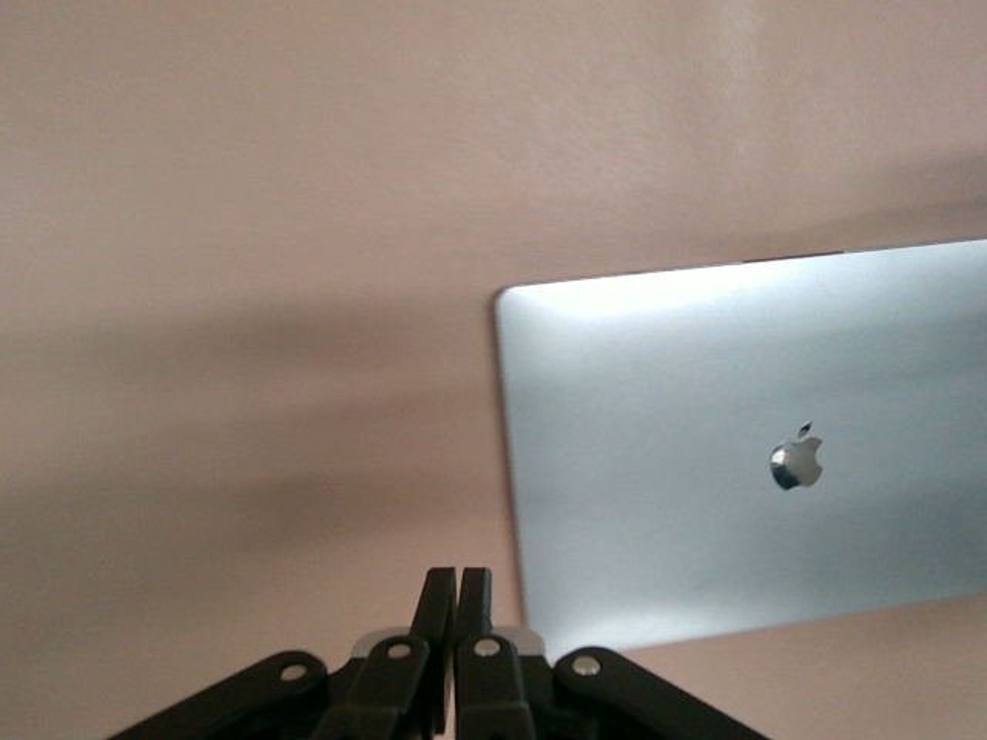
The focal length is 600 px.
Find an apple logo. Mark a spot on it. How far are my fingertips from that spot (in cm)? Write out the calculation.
Where the fingertips would meet: pixel (460, 602), depth ≈ 16.4 cm
Apple logo: pixel (798, 457), depth ≈ 32.5 cm
Ahead = object depth - fingertip depth = 32.5 - 16.4 = 16.1 cm
Right of the fingertips ≈ 17.4 cm
Down from the fingertips ≈ -1.8 cm
Total distance = √(ahead² + right² + down²) = √(16.1² + 17.4² + (-1.8)²) = 23.8 cm
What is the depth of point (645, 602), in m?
0.34
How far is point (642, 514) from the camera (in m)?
0.32
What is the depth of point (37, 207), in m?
0.26
